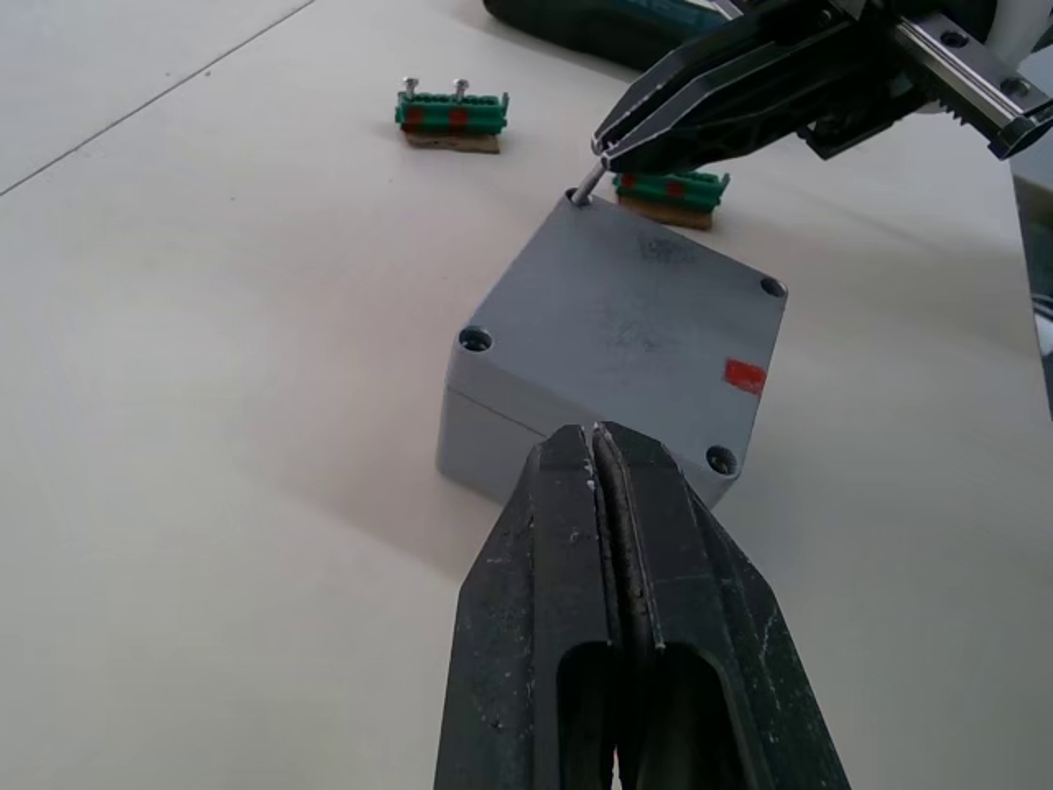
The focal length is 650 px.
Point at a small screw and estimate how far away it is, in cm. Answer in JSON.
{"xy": [586, 188], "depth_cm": 18.9}
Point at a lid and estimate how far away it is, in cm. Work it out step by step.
Position in the image: (635, 320)
Edge pixels: (489, 294), (765, 370)
Span in pixels = √((765 - 489)² + (370 - 294)²) = 286 px
Real span ≈ 7.4 cm
Depth = focal length × real span / span in pixels = 650 × 7.4 / 286 = 16.8 cm
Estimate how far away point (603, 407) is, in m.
0.150
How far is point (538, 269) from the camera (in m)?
0.172
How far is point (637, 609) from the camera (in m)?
0.060
